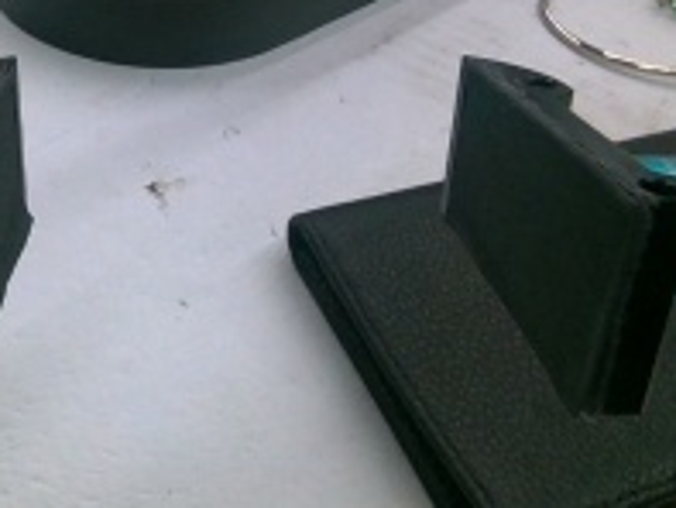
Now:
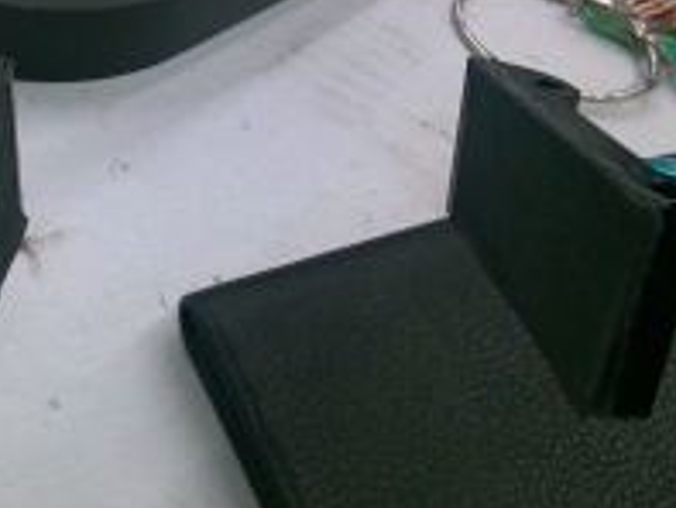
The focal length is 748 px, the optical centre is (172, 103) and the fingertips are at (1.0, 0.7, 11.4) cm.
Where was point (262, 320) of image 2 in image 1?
[360, 232]
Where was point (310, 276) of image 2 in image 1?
[403, 203]
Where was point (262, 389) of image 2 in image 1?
[362, 282]
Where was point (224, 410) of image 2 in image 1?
[329, 306]
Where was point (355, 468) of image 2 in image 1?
[446, 343]
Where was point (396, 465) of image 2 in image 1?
[483, 341]
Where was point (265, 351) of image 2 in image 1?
[364, 254]
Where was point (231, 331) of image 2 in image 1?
[333, 239]
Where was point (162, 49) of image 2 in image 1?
[267, 40]
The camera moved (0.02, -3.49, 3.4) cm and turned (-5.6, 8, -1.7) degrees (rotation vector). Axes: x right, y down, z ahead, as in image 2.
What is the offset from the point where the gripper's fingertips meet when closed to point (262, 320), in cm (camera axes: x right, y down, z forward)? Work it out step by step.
Match in image 1: (360, 232)
Lens distortion: small
Without the rotation = (360, 232) rotated by (5.6, -8, 1.7) degrees = (248, 159)
Shift in y = 159 − 320 = -161 px
Pixels from centre = 159 − 103 = 56 px
Depth = (focal length × move down − pixels from centre × move ahead) ÷ shift = (748 × (-3.49) − 56 × 3.4) ÷ (-161) = (-2610.52 − 190.4) ÷ (-161) = -2800.92 ÷ (-161) = 17.4 cm
Right of the camera = (x − centre x) × depth ÷ focal length = (262 − 172) × 17.4 ÷ 748 = 2.1 cm
Down from the camera = (y − centre y) × depth ÷ focal length = (320 − 103) × 17.4 ÷ 748 = 5.0 cm
Offset = (right, down, depth) − fingertips = (2.1, 5.0, 17.4) − (1.0, 0.7, 11.4) = (1.1, 4.3, 6.0) cm
Would the fingertips close on that exact spot? no
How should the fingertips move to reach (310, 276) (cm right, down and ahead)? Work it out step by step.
Match in image 1: (403, 203)
Lens distortion: small
Without the rotation = (403, 203) rotated by (5.6, -8, 1.7) degrees = (289, 132)
Shift in y = 132 − 276 = -144 px
Pixels from centre = 132 − 103 = 29 px
Depth = (focal length × move down − pixels from centre × move ahead) ÷ shift = (748 × (-3.49) − 29 × 3.4) ÷ (-144) = (-2610.52 − 98.6) ÷ (-144) = -2709.12 ÷ (-144) = 18.8 cm
Right of the camera = (x − centre x) × depth ÷ focal length = (310 − 172) × 18.8 ÷ 748 = 3.5 cm
Down from the camera = (y − centre y) × depth ÷ focal length = (276 − 103) × 18.8 ÷ 748 = 4.3 cm
Offset = (right, down, depth) − fingertips = (3.5, 4.3, 18.8) − (1.0, 0.7, 11.4) = (2.5, 3.6, 7.4) cm
Would the fingertips close on that exact spot? no
